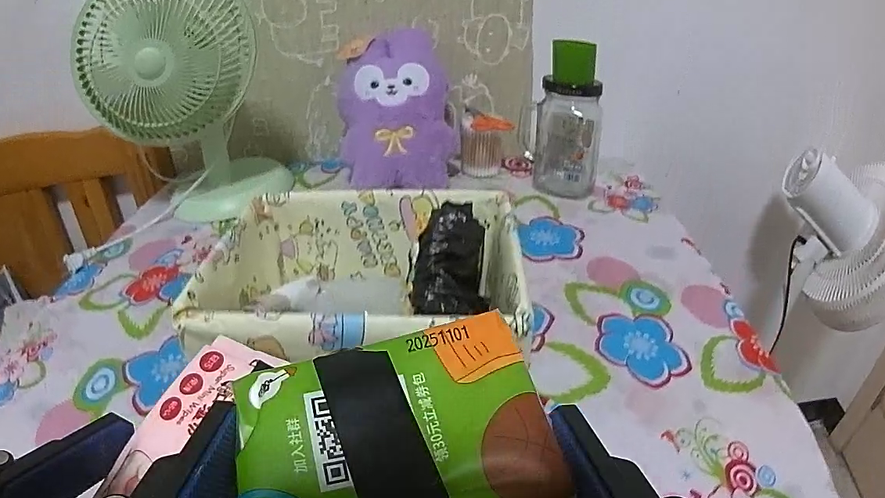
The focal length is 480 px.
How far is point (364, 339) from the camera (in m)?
0.23
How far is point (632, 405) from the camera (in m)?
0.29
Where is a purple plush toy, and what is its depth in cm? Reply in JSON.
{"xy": [392, 93], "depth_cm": 54.2}
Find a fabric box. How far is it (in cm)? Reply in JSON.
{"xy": [301, 234], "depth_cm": 37.8}
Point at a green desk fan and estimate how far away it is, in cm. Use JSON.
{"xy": [166, 33], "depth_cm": 39.6}
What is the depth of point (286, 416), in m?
0.11
